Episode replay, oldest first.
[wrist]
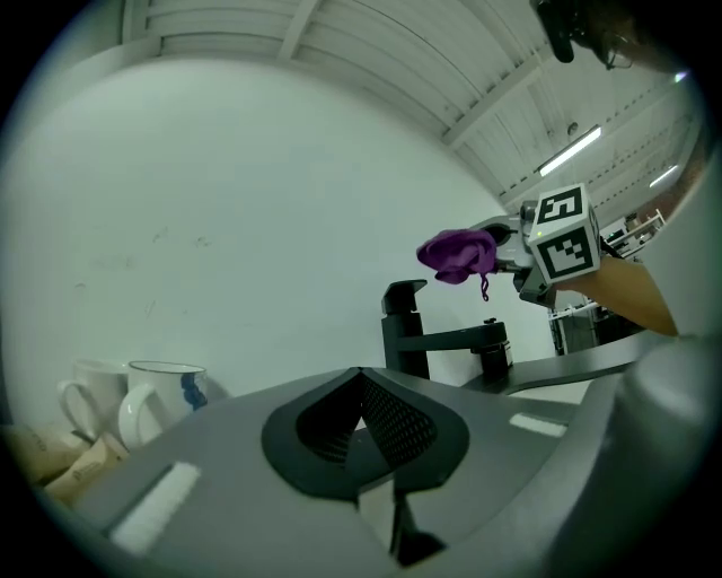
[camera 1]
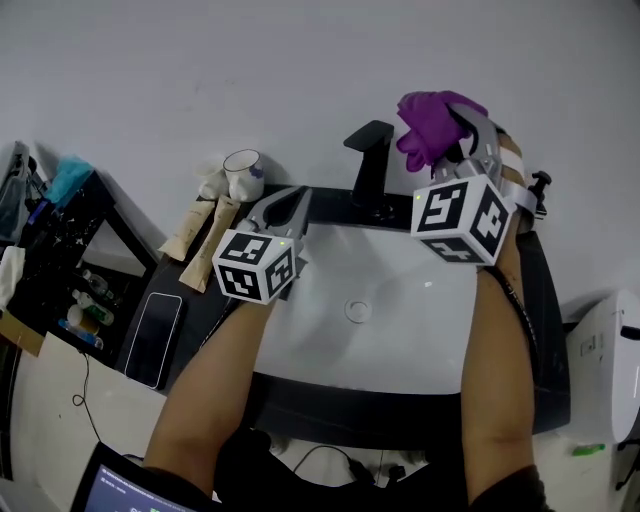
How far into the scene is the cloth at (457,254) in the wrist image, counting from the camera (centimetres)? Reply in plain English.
19.7 cm.
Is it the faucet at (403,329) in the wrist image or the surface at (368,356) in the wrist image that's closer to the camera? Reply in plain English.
That would be the faucet at (403,329) in the wrist image.
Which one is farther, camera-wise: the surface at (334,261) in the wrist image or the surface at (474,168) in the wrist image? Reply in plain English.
The surface at (474,168) in the wrist image.
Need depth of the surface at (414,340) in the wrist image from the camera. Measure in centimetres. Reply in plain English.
Its depth is about 17.2 cm.
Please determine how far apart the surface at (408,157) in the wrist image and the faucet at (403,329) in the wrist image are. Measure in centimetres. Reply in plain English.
77.2 cm or so.
